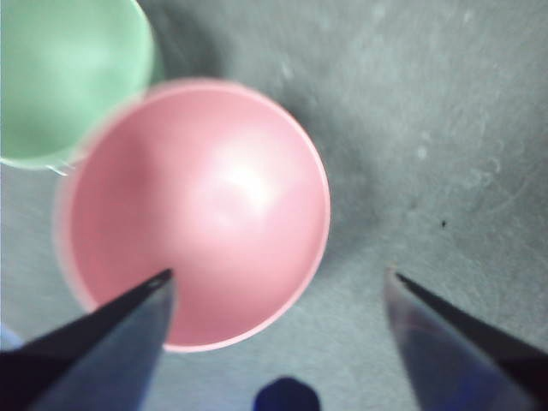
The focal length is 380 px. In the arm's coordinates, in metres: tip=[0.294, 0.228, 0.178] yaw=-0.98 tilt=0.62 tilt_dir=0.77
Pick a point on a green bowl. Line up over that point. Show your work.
Green bowl: at (64, 73)
Going straight down, the gripper lands at: (304, 289)
Error right in the image ≈ -0.198 m
Error up in the image ≈ 0.174 m
Image right, in the arm's axes = (cos(yaw), sin(yaw)) = (cos(-0.98), sin(-0.98)) = (0.557, -0.830)
Image up, in the arm's axes = (-sin(yaw), cos(yaw)) = (0.830, 0.557)
Move = error right × image right + error up × image up = -0.198 × (0.557, -0.830) + 0.174 × (0.830, 0.557) = (0.034, 0.261) m
Goal = tip + move = (0.294, 0.228) + (0.034, 0.261) = (0.328, 0.489) m
Length of the move = √(0.034² + 0.261²) = 0.263 m
Lined up to begin with (within 0.02 m)? 0.263 ≥ 0.02, so no
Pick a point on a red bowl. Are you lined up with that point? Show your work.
Red bowl: at (196, 211)
Going straight down, the gripper lands at: (304, 289)
Error right in the image ≈ -0.078 m
Error up in the image ≈ 0.056 m
Image right, in the arm's axes = (cos(yaw), sin(yaw)) = (cos(-0.98), sin(-0.98)) = (0.557, -0.830)
Image up, in the arm's axes = (-sin(yaw), cos(yaw)) = (0.830, 0.557)
Move = error right × image right + error up × image up = -0.078 × (0.557, -0.830) + 0.056 × (0.830, 0.557) = (0.003, 0.096) m
Goal = tip + move = (0.294, 0.228) + (0.003, 0.096) = (0.297, 0.324) m
Length of the move = √(0.003² + 0.096²) = 0.096 m
Lined up (within 0.02 m)? 0.096 ≥ 0.02, so no
